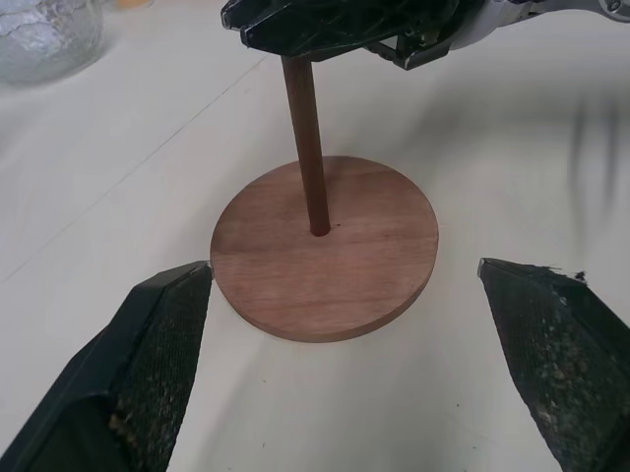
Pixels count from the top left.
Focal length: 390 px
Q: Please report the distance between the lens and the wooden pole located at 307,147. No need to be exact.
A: Close to 0.19 m.
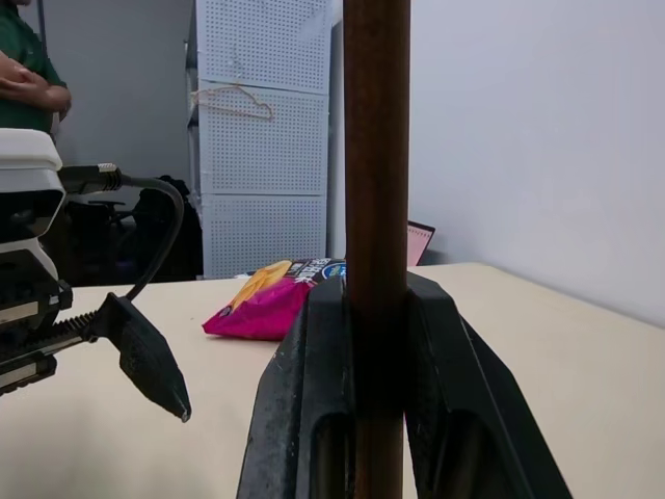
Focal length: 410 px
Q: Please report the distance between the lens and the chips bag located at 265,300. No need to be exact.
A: Close to 0.47 m.
